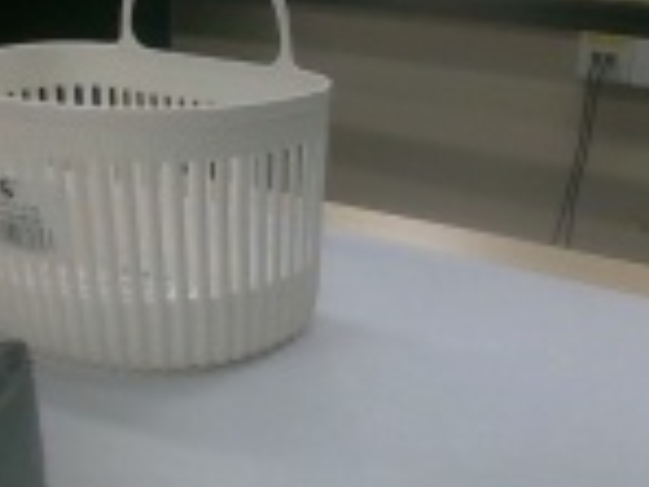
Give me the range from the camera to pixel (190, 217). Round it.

34 cm

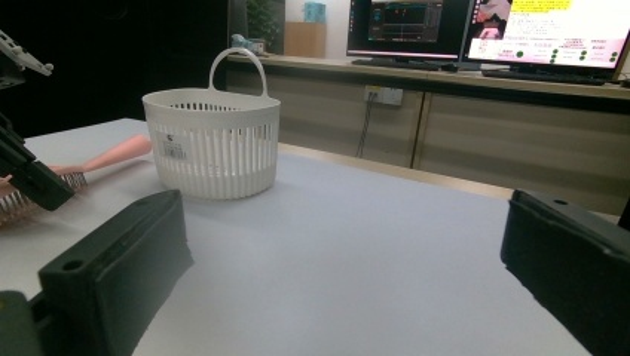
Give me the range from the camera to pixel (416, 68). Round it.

149 cm

